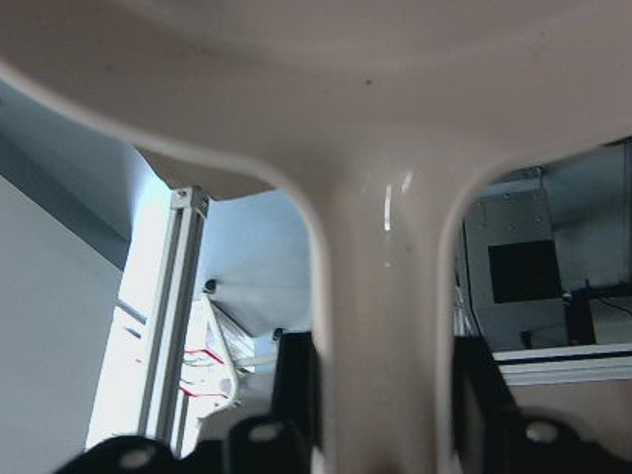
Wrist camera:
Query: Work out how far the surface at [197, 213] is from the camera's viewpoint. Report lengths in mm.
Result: Roughly 850 mm
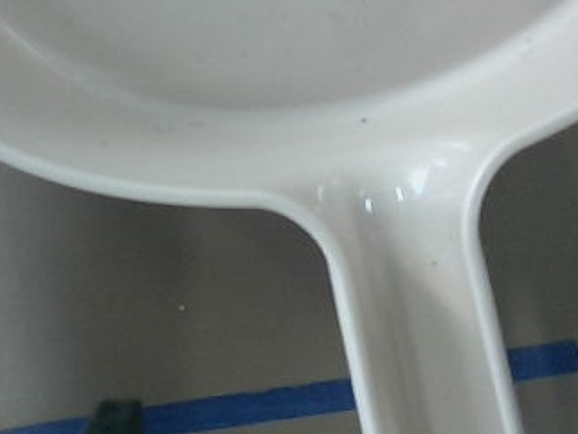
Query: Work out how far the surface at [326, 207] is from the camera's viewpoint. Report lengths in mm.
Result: Roughly 185 mm
